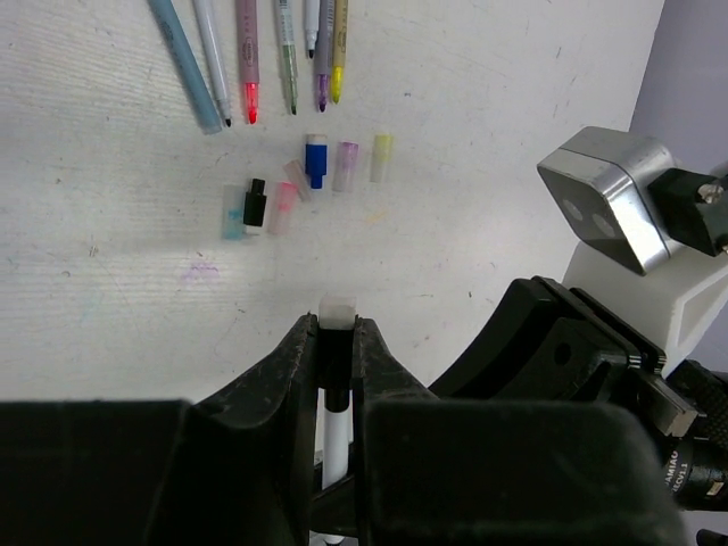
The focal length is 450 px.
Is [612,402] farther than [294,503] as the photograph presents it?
Yes

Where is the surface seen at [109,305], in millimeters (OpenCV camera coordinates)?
(-160, 18, 289)

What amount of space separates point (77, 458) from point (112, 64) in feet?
0.939

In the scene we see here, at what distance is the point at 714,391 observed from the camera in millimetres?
168

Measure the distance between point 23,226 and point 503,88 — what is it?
1.377 feet

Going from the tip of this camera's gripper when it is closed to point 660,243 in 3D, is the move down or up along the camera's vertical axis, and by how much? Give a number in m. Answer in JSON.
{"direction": "up", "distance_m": 0.027}

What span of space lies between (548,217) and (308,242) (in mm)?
343

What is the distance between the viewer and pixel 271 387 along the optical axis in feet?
0.285

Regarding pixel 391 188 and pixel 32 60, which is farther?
pixel 391 188

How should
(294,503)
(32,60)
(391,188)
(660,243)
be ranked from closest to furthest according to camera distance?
(294,503)
(660,243)
(32,60)
(391,188)

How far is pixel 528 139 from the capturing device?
48.9 centimetres

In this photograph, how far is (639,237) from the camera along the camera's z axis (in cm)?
13.2

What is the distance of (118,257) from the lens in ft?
0.934

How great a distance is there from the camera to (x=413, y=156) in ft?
1.319

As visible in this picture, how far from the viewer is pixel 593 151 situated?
142mm

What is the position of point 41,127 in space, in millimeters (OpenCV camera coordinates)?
(-173, -82, 243)

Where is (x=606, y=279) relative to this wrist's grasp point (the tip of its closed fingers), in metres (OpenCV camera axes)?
(0.094, -0.016, 0.007)

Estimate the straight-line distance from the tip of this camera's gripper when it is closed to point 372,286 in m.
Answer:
0.270

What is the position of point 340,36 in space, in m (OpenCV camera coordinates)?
(-0.011, -0.172, 0.318)

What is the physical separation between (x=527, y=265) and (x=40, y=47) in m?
0.514

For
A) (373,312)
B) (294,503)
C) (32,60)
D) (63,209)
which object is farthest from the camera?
(373,312)

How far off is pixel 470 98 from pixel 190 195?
10.88 inches

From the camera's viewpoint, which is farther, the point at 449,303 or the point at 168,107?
the point at 449,303

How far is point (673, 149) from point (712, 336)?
0.257m

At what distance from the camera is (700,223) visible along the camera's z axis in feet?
0.412

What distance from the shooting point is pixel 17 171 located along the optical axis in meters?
0.242

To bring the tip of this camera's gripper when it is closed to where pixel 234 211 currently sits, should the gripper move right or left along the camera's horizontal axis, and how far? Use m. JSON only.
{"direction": "left", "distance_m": 0.081}
